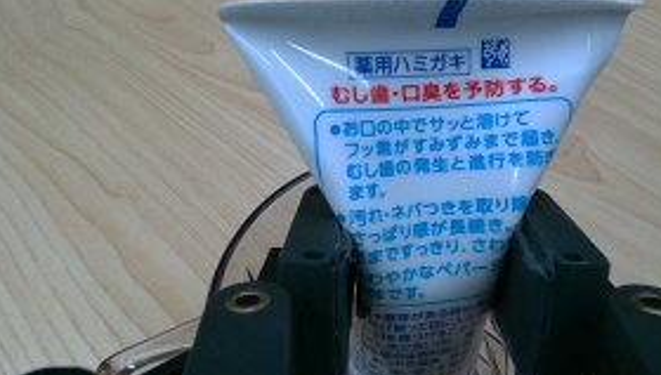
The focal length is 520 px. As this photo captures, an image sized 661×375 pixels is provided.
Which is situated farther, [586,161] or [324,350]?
[586,161]

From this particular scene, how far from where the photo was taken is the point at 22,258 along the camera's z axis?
9.37 inches

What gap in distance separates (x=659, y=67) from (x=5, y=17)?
0.392 meters

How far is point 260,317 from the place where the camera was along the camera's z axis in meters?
0.068

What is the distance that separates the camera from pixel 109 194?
25.3 cm

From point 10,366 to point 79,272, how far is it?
0.043 m

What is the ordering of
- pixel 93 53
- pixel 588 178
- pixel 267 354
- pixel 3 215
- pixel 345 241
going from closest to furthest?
pixel 267 354, pixel 345 241, pixel 588 178, pixel 3 215, pixel 93 53

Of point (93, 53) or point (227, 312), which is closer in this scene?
point (227, 312)

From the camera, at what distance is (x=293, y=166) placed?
252 mm

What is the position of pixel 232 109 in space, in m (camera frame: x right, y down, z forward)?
(-0.051, -0.041, 0.278)

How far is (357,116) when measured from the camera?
3.22 inches

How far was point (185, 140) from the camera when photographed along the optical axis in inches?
10.56

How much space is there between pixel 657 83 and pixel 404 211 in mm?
247

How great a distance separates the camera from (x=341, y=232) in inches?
3.33

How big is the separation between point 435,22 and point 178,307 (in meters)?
0.175

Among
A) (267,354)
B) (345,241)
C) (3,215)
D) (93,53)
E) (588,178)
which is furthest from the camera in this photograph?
(93,53)

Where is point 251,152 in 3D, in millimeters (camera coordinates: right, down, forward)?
(-38, -17, 259)

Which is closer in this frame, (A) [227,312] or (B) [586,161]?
(A) [227,312]

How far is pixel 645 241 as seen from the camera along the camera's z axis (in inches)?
8.18

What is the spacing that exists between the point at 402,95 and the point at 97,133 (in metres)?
0.237

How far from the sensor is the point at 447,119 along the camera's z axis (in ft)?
0.264

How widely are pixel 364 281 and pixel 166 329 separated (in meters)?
0.149

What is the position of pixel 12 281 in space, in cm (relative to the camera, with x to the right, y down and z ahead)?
(-13.5, 4.1, 23.1)
